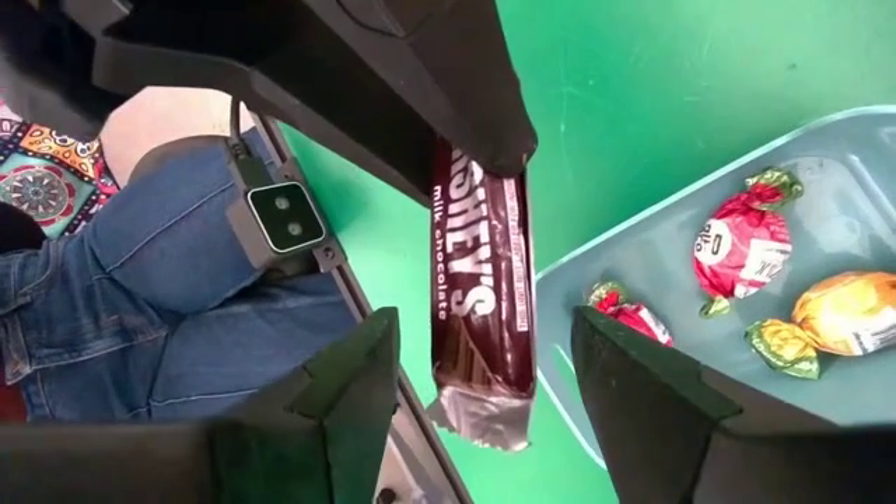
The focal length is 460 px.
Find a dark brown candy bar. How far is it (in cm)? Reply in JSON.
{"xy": [483, 317], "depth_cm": 9.4}
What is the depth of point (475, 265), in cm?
9.6
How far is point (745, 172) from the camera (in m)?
0.179
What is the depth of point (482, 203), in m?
0.097
